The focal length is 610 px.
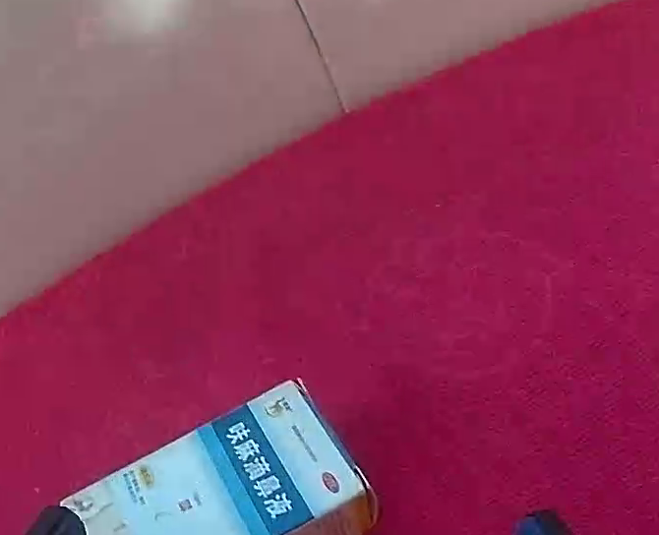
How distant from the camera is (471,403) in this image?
14.1cm

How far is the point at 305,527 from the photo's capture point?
11.2 centimetres

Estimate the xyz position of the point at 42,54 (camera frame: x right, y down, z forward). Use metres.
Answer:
(-0.111, -0.089, 0.212)

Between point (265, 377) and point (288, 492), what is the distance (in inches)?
2.19

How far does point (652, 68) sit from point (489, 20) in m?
0.088

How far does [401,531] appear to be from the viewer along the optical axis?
125 mm

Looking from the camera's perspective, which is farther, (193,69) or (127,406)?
(193,69)

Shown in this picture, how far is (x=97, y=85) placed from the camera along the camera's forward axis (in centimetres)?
22.9

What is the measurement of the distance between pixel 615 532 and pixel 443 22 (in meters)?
0.226

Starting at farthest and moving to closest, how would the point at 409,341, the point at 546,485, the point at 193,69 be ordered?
the point at 193,69 → the point at 409,341 → the point at 546,485

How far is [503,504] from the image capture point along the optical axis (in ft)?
0.397

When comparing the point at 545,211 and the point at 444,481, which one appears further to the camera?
the point at 545,211

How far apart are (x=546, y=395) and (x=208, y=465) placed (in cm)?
8.0

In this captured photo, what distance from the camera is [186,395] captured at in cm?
17.5

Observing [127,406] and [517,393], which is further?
[127,406]

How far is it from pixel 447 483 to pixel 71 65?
8.10 inches

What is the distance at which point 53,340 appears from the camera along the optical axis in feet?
0.715

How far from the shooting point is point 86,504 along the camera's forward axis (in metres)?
0.120

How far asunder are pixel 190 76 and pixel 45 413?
0.146m

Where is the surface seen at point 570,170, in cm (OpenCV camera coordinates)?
(7.6, -3.3, 18.1)

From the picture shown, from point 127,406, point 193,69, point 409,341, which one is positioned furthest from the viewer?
point 193,69

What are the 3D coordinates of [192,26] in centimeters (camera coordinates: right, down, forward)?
(-5.4, -9.9, 22.8)

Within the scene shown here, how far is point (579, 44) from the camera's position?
0.743 ft
